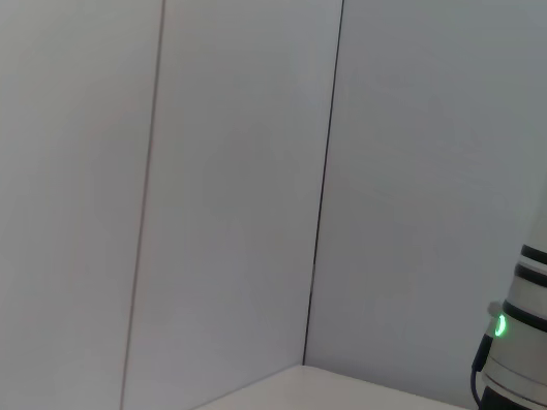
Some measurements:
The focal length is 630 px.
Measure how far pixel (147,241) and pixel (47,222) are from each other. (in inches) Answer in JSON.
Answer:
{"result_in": 4.7}
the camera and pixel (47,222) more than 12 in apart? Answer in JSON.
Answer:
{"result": true}
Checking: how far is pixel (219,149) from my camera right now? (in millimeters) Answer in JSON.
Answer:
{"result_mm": 675}
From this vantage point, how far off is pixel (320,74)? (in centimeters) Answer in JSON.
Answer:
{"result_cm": 85.9}
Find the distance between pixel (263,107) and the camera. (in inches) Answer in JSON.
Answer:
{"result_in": 29.3}
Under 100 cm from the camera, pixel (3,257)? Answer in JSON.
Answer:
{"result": true}
